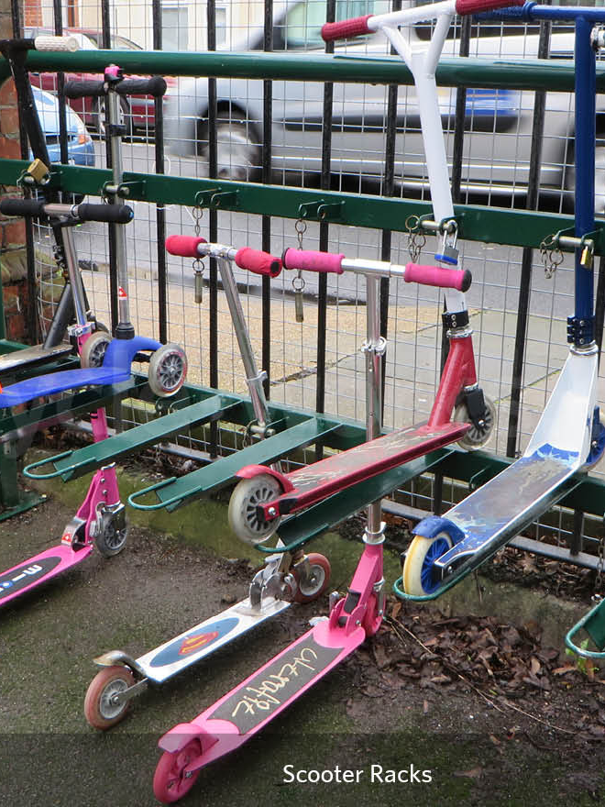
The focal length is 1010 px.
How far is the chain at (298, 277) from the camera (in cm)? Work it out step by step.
Opposite edges: (300, 219), (296, 321)
Physical size ≈ 25.7 cm
Apparent size = sqrt((300 - 296)^2 + (321 - 219)^2) = 102 px
Depth = focal length * physical size / apparent size = 1010 * 25.7 / 102 = 254.5 cm
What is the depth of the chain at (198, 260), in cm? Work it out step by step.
Opposite edges: (196, 205), (199, 304)
Physical size ≈ 25.9 cm
Apparent size = sqrt((199 - 196)^2 + (304 - 205)^2) = 99 px
Depth = focal length * physical size / apparent size = 1010 * 25.9 / 99 = 264.2 cm
